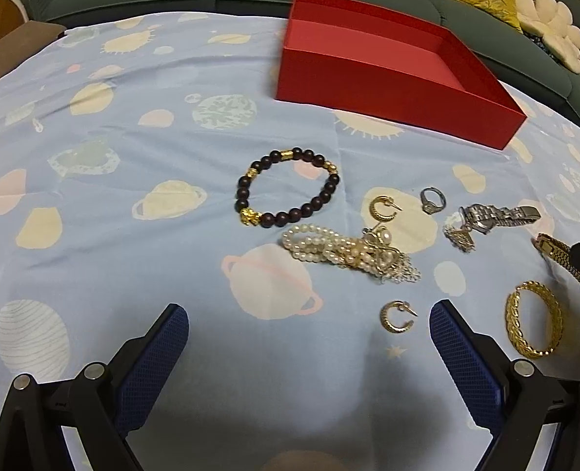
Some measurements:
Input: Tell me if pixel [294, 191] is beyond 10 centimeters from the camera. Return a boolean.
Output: True
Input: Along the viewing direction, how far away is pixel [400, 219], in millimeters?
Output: 184 millimeters
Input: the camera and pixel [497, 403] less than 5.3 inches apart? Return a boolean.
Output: True
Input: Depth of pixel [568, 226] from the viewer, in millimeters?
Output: 208 millimeters
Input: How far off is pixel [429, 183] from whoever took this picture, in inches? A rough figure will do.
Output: 8 inches
